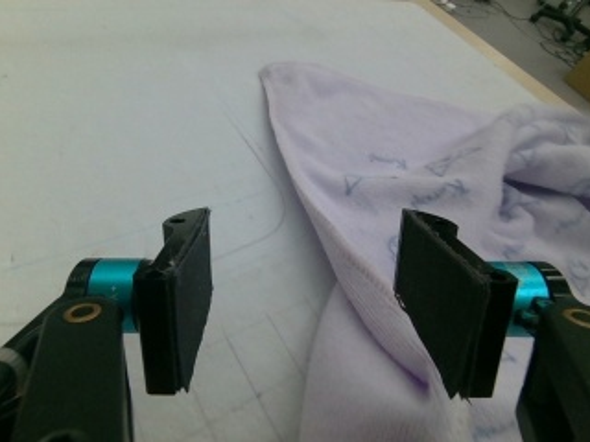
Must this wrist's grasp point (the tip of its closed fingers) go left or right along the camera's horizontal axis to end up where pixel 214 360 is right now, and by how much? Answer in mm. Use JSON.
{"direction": "left", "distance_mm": 31}

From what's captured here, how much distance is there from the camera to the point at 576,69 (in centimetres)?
234.9

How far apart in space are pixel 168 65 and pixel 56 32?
6.8cm

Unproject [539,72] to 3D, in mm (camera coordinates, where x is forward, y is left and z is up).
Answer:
(2320, -1354, 827)

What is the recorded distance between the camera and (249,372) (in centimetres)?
14.6

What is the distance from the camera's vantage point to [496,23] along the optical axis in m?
2.671

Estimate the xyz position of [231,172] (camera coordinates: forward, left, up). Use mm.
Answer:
(205, 33, 25)

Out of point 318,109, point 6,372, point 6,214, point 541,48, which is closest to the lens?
point 6,372

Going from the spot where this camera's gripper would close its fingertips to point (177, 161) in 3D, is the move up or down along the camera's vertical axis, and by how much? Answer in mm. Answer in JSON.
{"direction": "up", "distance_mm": 38}

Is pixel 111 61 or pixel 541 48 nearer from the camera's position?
pixel 111 61

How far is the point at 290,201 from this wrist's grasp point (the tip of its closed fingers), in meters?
0.094

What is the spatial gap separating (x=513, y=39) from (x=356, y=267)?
2.960 meters

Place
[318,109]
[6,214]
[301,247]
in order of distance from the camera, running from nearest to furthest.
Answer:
[6,214] < [301,247] < [318,109]

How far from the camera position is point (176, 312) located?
2.82 inches

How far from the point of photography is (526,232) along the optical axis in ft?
0.800

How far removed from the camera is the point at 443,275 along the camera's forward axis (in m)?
0.085

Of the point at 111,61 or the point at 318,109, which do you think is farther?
the point at 318,109

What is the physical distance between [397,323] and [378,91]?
199 millimetres

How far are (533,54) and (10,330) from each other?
3.014 meters

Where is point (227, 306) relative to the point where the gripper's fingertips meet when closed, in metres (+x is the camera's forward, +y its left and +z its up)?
(0.044, 0.028, -0.027)

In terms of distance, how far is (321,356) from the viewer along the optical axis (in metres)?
0.154

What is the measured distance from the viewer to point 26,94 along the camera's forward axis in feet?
0.626

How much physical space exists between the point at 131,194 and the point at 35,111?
68 mm

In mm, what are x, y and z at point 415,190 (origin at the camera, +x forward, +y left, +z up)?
(221, -64, 16)

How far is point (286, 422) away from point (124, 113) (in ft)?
0.553

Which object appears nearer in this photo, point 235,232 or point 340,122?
point 235,232

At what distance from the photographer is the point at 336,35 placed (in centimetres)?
34.8
